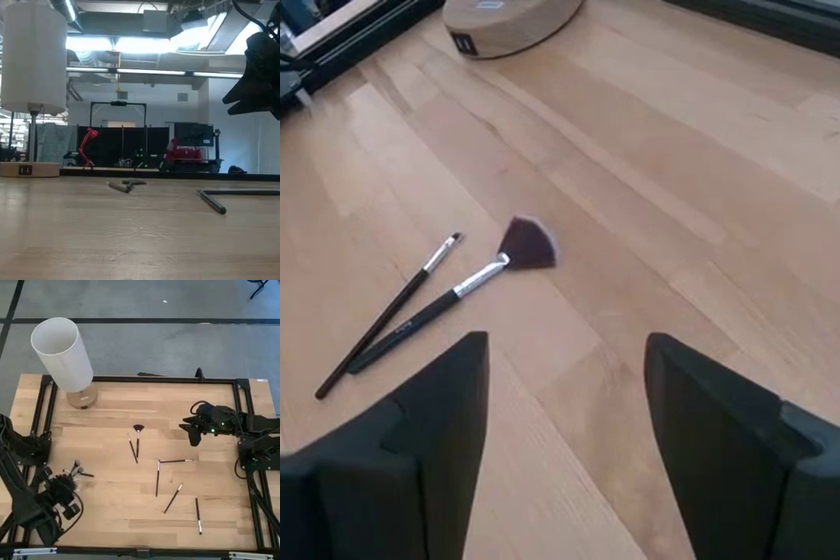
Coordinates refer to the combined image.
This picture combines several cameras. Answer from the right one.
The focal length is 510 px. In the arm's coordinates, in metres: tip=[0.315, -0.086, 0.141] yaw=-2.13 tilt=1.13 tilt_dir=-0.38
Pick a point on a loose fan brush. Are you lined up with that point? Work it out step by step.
Loose fan brush: at (476, 279)
Spot straight below the gripper: (666, 545)
Gap right in the picture ≈ -0.087 m
Gap up in the picture ≈ 0.159 m
Picture right, in the arm's axes = (cos(yaw), sin(yaw)) = (cos(-2.13), sin(-2.13)) = (-0.531, -0.848)
Picture up, in the arm's axes = (-sin(yaw), cos(yaw)) = (0.848, -0.531)
Move = gap right * picture right + gap up * picture up = -0.087 * (-0.531, -0.848) + 0.159 * (0.848, -0.531) = (0.181, -0.011) m
Goal = tip + move = (0.315, -0.086) + (0.181, -0.011) = (0.496, -0.097) m
Length of the move = sqrt(0.181^2 + (-0.011)^2) = 0.181 m
Lined up (within 0.02 m)? 0.181 >= 0.02, so no
